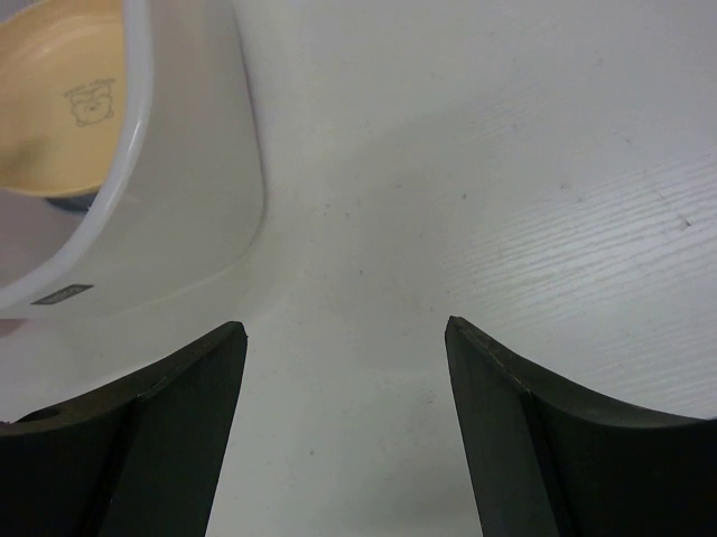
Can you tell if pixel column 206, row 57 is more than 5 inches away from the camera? yes
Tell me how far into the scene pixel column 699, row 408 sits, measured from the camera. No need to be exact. 22 centimeters
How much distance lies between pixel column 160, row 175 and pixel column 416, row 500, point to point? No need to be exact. 24 centimeters
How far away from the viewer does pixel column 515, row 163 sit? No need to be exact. 28 centimeters
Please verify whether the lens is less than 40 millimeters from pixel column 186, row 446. no
